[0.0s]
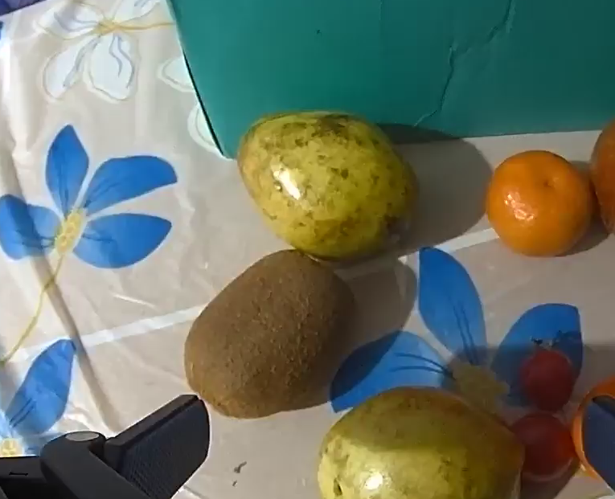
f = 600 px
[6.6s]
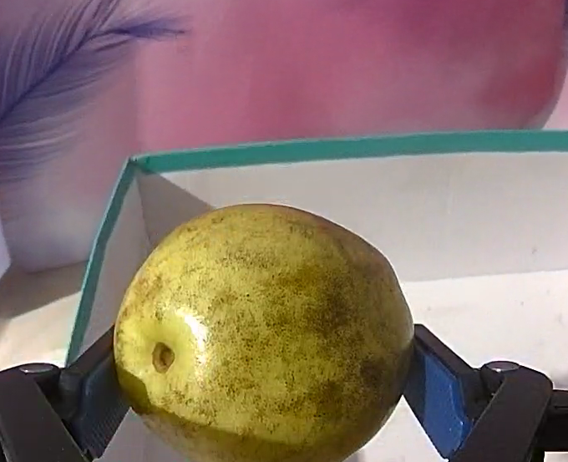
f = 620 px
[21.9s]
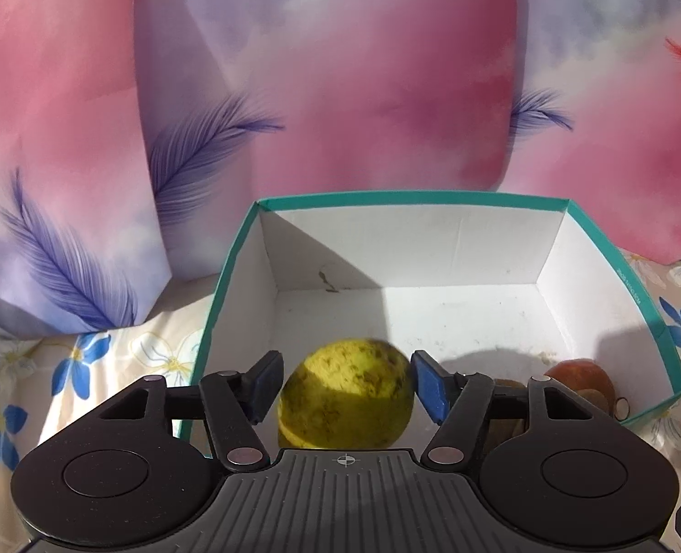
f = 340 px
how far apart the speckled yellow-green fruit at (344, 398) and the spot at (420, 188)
12.4 in
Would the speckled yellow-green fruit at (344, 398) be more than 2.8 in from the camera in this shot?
yes
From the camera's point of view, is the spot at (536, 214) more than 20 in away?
no
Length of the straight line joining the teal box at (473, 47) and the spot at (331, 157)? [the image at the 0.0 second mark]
2.8 in
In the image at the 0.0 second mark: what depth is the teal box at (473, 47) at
8.4 in
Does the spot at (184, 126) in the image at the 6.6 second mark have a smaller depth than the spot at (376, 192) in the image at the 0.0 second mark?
no
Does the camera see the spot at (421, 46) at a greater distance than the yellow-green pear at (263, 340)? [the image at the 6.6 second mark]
yes
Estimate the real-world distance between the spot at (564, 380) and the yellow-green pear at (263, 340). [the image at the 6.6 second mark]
10.7 in
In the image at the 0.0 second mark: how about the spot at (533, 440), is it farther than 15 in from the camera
no
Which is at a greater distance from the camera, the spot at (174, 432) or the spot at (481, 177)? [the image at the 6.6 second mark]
the spot at (481, 177)
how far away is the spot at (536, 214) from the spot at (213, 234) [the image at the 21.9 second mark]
12.3 in
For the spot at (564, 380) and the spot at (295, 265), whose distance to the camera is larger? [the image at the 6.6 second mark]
the spot at (564, 380)
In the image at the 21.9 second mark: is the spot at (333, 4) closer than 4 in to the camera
no
